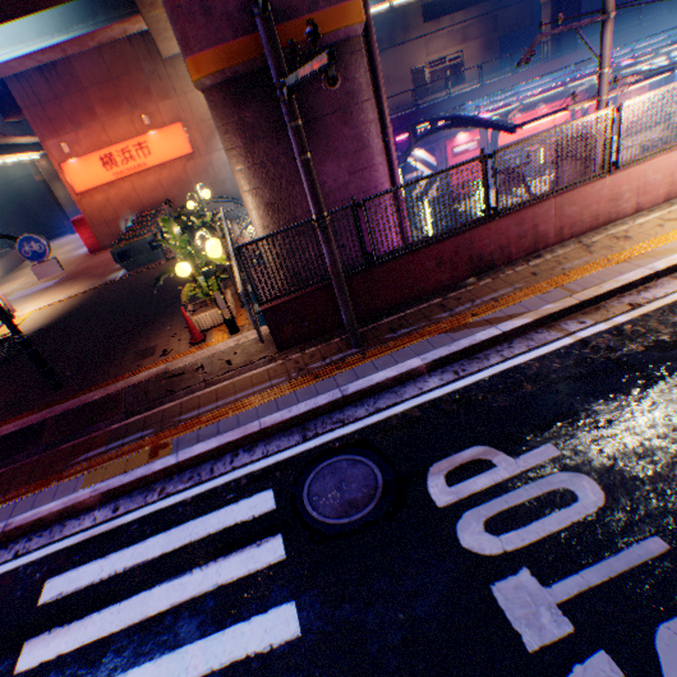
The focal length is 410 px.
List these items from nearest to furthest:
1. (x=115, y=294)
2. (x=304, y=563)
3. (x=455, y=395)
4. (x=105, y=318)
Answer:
(x=304, y=563)
(x=455, y=395)
(x=105, y=318)
(x=115, y=294)

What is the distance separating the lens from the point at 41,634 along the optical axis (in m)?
4.40

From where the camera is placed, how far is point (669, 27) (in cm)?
3209

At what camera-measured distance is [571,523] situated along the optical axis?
163 inches

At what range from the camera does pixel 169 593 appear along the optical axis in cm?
447

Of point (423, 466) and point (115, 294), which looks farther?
point (115, 294)

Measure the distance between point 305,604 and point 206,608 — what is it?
44.7 inches

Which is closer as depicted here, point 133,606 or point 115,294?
point 133,606

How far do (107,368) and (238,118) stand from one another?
6139 millimetres

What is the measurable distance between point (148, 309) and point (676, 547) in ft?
40.1

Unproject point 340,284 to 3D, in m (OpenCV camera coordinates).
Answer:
(0.01, -0.88, 6.81)

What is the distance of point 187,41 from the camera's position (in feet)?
22.6

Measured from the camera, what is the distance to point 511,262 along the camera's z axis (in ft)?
28.3

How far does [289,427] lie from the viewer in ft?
20.9

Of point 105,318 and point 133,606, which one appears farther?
point 105,318

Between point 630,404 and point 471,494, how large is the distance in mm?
2323

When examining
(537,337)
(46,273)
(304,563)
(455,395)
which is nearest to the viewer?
(304,563)

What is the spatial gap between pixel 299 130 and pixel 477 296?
4.37 meters

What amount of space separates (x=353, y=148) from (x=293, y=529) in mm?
7096

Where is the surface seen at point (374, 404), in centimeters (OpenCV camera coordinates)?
(54, 103, 635)

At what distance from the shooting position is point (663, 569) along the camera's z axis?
365cm

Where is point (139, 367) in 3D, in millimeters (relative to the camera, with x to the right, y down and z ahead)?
(-4436, 652, 8772)

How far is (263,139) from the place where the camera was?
7811 millimetres
